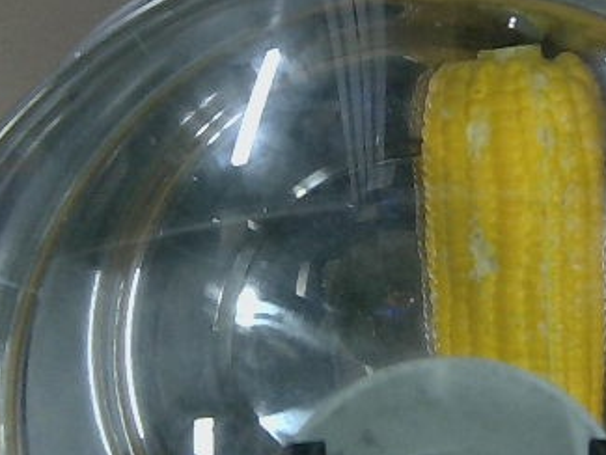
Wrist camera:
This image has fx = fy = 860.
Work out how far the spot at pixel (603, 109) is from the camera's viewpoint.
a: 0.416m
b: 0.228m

b

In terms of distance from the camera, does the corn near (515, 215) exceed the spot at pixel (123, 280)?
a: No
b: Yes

a

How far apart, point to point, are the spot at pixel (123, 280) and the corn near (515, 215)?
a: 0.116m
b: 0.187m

a

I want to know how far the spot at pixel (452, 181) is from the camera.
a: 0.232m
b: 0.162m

a

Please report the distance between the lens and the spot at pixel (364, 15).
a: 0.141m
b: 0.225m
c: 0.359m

b

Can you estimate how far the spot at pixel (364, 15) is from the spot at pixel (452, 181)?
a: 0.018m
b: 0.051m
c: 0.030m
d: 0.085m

b

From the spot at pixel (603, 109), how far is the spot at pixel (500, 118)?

0.031m

